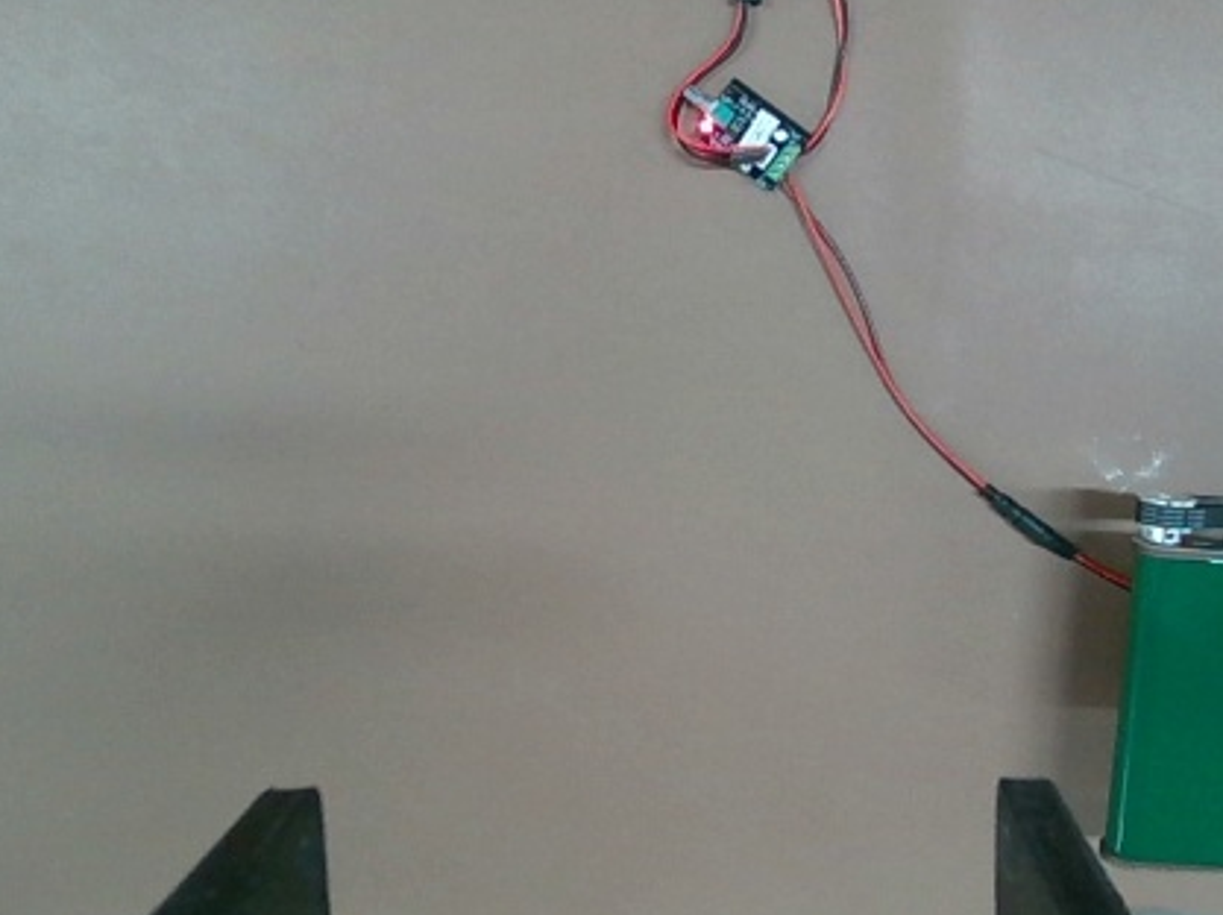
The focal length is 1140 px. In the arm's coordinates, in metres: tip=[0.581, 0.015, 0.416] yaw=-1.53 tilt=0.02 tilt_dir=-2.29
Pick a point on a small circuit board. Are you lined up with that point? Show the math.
Small circuit board: pixel (752, 124)
Spot straight below the gripper: (706, 414)
Error right in the image ≈ 0.027 m
Error up in the image ≈ 0.146 m
Image right, in the arm's axes = (cos(yaw), sin(yaw)) = (cos(-1.53), sin(-1.53)) = (0.041, -0.999)
Image up, in the arm's axes = (-sin(yaw), cos(yaw)) = (0.999, 0.041)
Move = error right × image right + error up × image up = 0.027 × (0.041, -0.999) + 0.146 × (0.999, 0.041) = (0.147, -0.021) m
New position = tip + move = (0.581, 0.015) + (0.147, -0.021) = (0.728, -0.006) m
Length of the move = √(0.147² + (-0.021)²) = 0.148 m
Lined up (within 0.02 m)? 0.148 ≥ 0.02, so no
